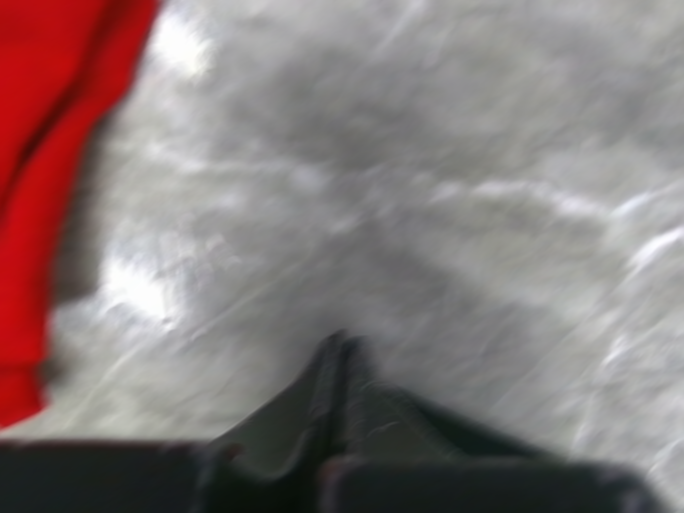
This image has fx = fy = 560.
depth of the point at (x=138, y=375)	14.8 cm.
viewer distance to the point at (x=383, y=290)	14.9 cm.
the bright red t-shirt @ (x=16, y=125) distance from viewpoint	10.9 cm.
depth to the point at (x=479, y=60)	13.6 cm.
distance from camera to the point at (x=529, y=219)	14.9 cm.
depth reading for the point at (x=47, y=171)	11.4 cm.
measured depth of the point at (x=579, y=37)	13.7 cm.
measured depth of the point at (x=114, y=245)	13.8 cm.
